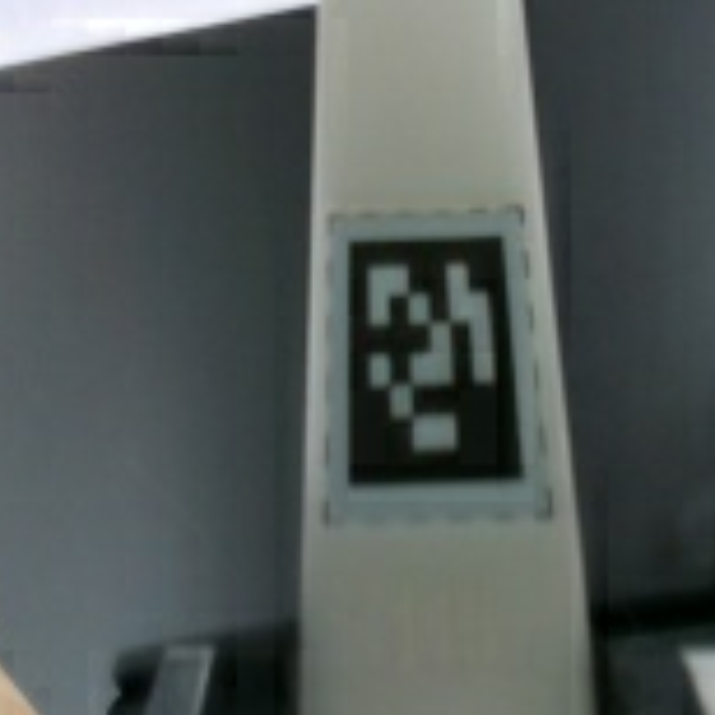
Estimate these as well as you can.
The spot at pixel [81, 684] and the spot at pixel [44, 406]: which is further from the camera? spot at pixel [81, 684]
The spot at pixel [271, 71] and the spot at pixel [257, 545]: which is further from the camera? spot at pixel [257, 545]
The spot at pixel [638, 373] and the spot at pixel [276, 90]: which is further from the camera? spot at pixel [638, 373]
